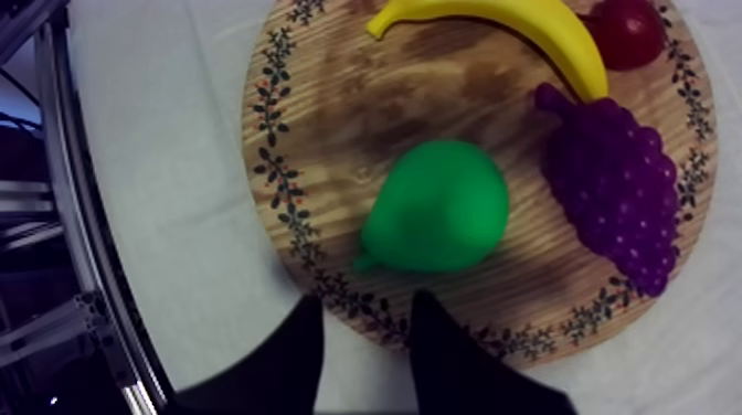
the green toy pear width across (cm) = 6.4
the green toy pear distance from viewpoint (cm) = 19.0
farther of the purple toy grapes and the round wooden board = round wooden board
